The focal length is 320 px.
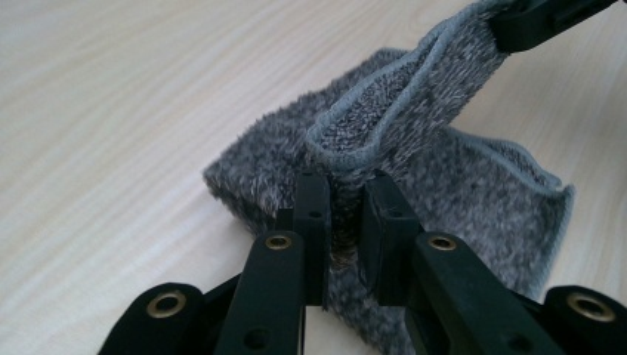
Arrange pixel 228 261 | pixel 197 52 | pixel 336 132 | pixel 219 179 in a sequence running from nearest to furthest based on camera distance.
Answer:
1. pixel 336 132
2. pixel 219 179
3. pixel 228 261
4. pixel 197 52

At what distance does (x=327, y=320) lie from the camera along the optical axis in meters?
0.15

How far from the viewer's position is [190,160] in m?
0.19

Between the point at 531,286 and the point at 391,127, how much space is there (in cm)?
12.8

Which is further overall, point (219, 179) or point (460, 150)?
point (460, 150)

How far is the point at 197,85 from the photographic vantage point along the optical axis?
224 mm

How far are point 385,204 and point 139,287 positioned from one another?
0.442ft

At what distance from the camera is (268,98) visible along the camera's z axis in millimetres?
222

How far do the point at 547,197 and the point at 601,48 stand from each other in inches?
7.26

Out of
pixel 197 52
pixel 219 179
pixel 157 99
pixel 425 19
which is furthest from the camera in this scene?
pixel 425 19

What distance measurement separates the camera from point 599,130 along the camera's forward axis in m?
0.22

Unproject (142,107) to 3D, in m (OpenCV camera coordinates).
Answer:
(-0.113, -0.047, 0.212)

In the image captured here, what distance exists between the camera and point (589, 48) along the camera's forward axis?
0.883ft

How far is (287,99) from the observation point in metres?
0.22

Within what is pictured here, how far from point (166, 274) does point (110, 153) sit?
8.7 cm

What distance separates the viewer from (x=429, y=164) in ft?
0.62

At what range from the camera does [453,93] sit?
124 millimetres

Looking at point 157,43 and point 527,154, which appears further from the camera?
point 157,43

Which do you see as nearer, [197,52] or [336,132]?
[336,132]

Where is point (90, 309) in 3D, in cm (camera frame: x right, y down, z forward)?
(-10.5, 6.2, 14.9)

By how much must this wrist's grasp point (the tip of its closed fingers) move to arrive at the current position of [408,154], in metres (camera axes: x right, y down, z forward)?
(0.026, -0.016, 0.005)

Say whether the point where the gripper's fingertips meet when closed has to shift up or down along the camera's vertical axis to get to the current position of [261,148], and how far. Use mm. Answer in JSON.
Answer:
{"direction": "up", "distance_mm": 19}

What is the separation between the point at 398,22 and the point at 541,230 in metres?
0.20

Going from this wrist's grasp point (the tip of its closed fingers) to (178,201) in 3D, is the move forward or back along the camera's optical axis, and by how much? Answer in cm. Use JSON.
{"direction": "forward", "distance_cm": 6.6}

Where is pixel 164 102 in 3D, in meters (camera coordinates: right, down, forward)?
(-0.100, -0.050, 0.214)

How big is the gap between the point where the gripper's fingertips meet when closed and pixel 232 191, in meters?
0.04

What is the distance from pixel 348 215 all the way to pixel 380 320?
0.05m
